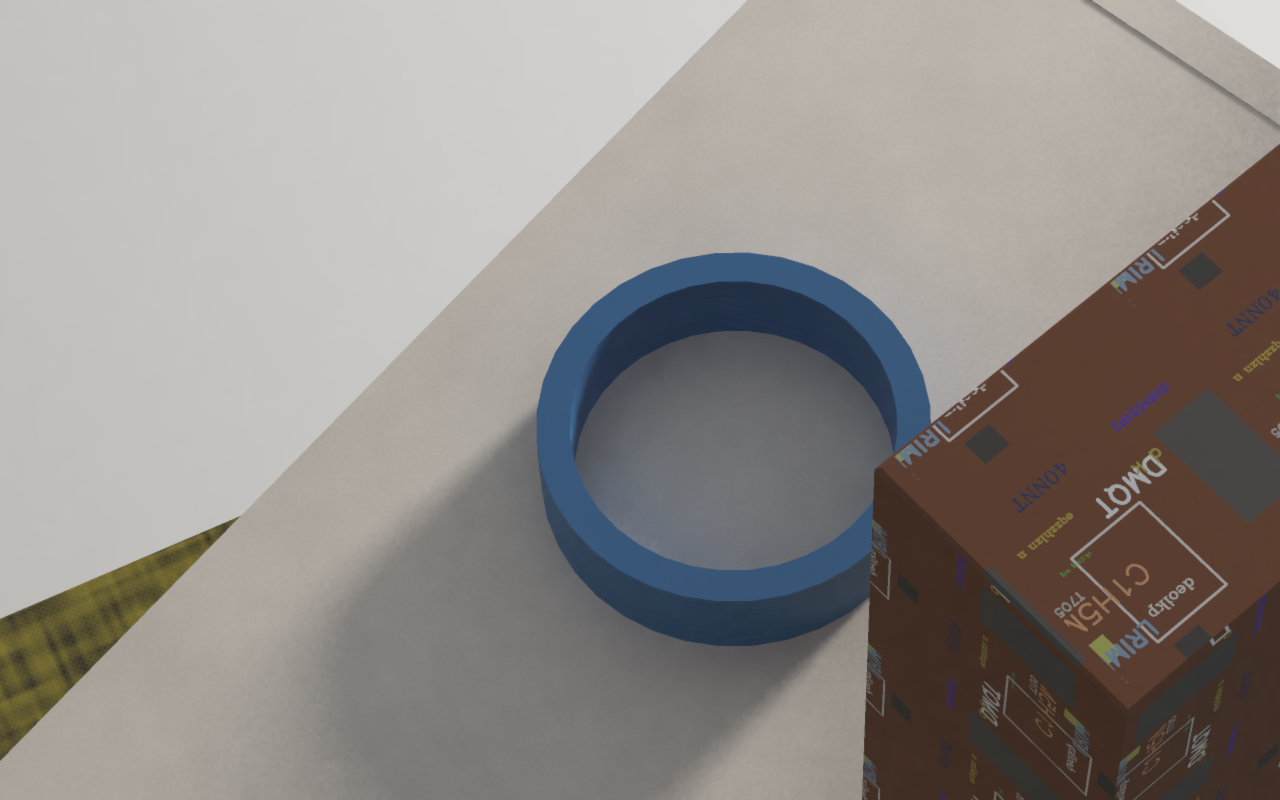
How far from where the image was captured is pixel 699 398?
1.04 metres

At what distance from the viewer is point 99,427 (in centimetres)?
222.9

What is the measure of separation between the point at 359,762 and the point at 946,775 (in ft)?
0.57

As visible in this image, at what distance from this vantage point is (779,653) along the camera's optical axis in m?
1.01

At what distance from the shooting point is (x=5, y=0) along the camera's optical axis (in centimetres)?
235.5

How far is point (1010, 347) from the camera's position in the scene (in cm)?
104.6

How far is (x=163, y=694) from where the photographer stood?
1.01 meters

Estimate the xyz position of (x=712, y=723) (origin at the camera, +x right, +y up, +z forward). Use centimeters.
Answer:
(1.7, -7.4, 100.2)

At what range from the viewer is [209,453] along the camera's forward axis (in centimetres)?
222.0

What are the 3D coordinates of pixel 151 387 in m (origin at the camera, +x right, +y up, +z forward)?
(-0.251, 0.006, 2.239)

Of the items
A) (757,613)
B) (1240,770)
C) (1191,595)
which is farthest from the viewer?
(757,613)

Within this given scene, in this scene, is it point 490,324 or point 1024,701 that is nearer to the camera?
point 1024,701

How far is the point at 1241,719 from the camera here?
2.738 feet

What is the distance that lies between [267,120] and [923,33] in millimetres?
1255

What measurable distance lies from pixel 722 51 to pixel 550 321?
87mm

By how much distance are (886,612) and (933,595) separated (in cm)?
2.9

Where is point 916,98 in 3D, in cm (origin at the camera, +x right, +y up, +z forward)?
(6.8, 7.5, 108.1)

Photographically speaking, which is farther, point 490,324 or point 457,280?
point 457,280

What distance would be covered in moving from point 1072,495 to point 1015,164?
28.4 cm

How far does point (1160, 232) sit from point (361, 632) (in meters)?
0.22

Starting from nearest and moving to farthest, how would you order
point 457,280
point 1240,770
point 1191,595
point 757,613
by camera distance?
point 1191,595 < point 1240,770 < point 757,613 < point 457,280

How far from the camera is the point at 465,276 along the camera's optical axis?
7.431ft

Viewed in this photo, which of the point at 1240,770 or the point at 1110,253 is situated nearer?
the point at 1240,770
